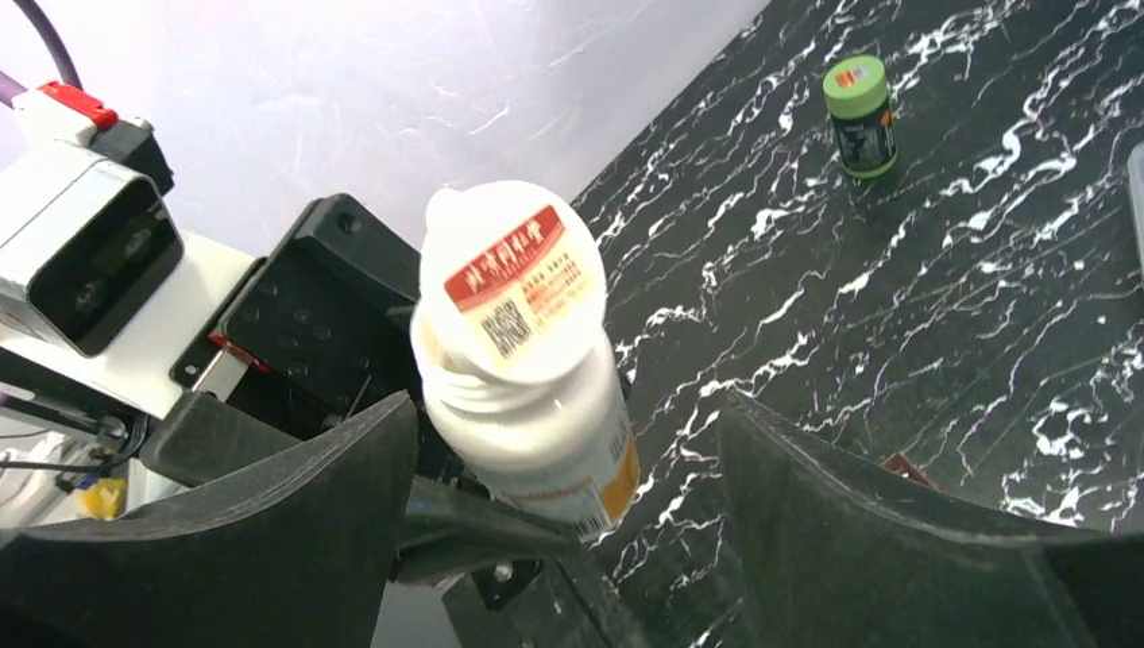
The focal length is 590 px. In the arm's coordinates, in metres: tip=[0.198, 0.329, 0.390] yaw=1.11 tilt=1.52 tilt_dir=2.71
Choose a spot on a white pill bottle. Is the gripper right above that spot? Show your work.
White pill bottle: pixel (526, 411)
Going straight down, the gripper lands at: (565, 404)
Error right in the picture ≈ 0.001 m
Error up in the picture ≈ -0.011 m
Picture right, in the arm's axes = (cos(yaw), sin(yaw)) = (cos(1.11), sin(1.11)) = (0.445, 0.896)
Picture up, in the arm's axes = (-sin(yaw), cos(yaw)) = (-0.896, 0.445)
Move = error right × picture right + error up × picture up = 0.001 × (0.445, 0.896) + (-0.011) × (-0.896, 0.445) = (0.010, -0.004) m
Target = tip + move = (0.198, 0.329) + (0.010, -0.004) = (0.208, 0.325) m
Length of the move = √(0.010² + (-0.004)²) = 0.011 m
Lined up (within 0.02 m)? 0.011 < 0.02, so yes
